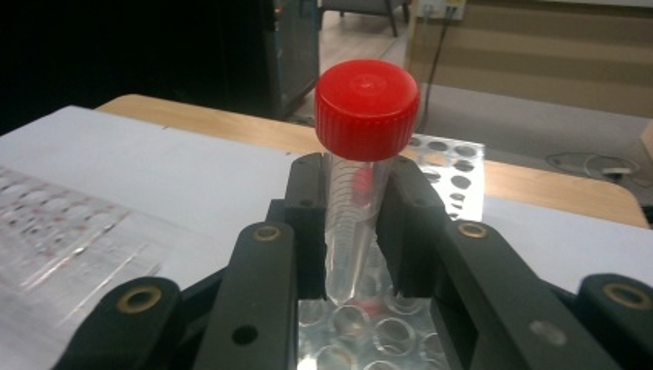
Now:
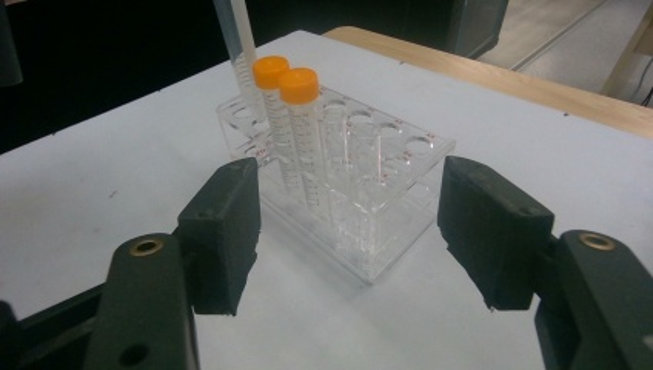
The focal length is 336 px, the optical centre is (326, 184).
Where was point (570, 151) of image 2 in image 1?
[283, 185]
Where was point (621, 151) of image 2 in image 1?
hidden
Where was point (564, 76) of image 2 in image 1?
hidden
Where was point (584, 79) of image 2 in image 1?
hidden
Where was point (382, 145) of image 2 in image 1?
[62, 226]
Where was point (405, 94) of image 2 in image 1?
[160, 158]
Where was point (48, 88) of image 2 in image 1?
out of view
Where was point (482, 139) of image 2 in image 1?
[217, 188]
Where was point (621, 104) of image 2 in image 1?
hidden
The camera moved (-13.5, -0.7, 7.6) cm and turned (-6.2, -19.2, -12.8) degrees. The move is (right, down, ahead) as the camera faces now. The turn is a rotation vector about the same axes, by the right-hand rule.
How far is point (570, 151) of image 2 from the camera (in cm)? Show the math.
Same point in image 1: (283, 185)
Lens distortion: small
Corrected for the turn = (283, 185) rotated by (6.2, 19.2, 12.8) degrees = (401, 151)
Parallax in x = 401 - 570 = -169 px
Pixels from centre = 401 - 326 = 75 px
Depth = (focal length * move right - pixels from centre * move ahead) / parallax = (336 * (-13.5) - 75 * 7.6) / (-169) = (-4536 - 570) / (-169) = -5106 / (-169) = 30.2 cm
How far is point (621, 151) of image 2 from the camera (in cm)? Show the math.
Same point in image 1: hidden, so can't triangulate
Depth by eye ~ 29.3 cm
